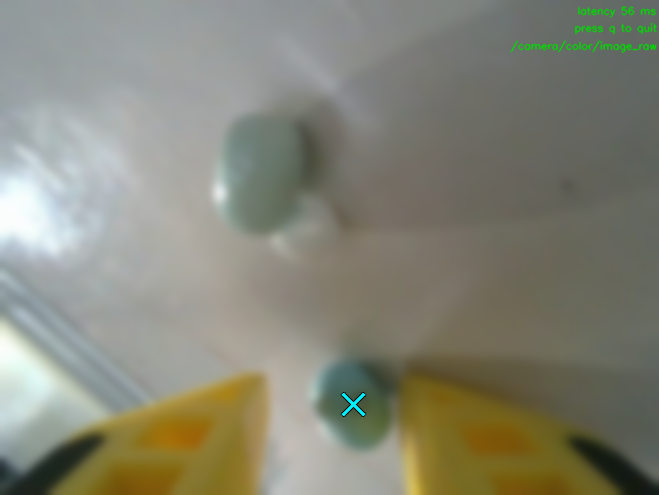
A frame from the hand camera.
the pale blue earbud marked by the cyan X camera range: 8.9cm
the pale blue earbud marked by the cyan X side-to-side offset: Right 0.4cm
